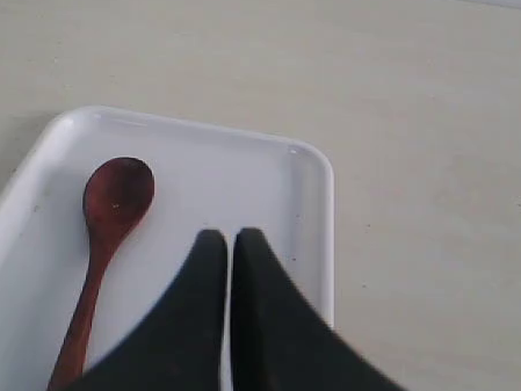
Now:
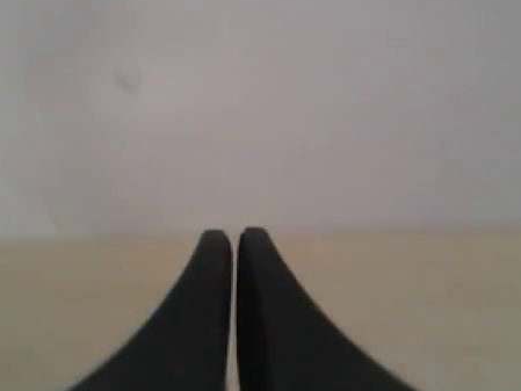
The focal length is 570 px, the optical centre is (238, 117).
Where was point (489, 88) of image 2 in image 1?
out of view
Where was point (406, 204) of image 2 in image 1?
out of view
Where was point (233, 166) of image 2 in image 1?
out of view
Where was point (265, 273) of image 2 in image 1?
on the gripper
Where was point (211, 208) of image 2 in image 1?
out of view
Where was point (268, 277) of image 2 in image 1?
on the gripper
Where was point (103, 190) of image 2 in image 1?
out of view
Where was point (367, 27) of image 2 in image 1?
out of view
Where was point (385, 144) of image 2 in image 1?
out of view
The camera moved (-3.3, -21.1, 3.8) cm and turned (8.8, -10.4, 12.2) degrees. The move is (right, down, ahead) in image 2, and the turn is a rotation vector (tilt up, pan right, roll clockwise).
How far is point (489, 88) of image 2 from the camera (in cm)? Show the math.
Match in image 1: out of view, so can't triangulate
Depth by eye ≈ 49.4 cm
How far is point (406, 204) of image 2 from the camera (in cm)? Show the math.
Match in image 1: out of view, so can't triangulate
Depth by eye ≈ 58.6 cm
